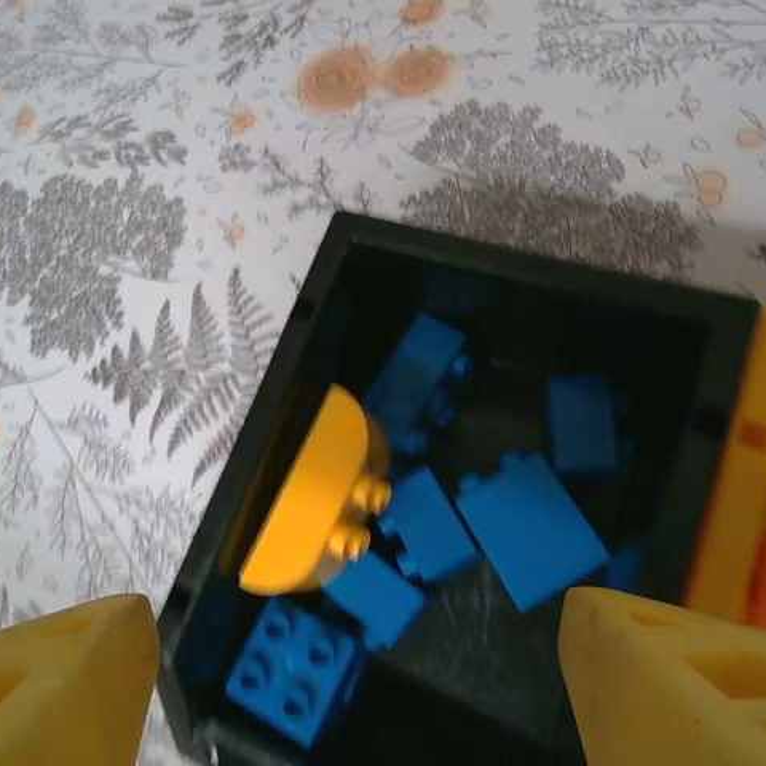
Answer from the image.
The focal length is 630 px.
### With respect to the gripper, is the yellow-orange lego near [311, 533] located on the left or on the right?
Left for the yellow-orange lego near [311, 533].

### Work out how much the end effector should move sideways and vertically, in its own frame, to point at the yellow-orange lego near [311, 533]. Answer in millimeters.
It's 12 millimeters to the left and 42 millimeters down.

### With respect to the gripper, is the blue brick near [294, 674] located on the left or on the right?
Left for the blue brick near [294, 674].

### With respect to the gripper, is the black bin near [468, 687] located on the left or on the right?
Right for the black bin near [468, 687].

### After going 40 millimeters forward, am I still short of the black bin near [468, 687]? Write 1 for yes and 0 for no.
1

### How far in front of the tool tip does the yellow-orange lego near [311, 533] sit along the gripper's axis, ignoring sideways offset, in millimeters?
72 millimeters more.

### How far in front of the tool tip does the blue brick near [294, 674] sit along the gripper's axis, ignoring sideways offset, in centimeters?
6.4 centimeters or so.

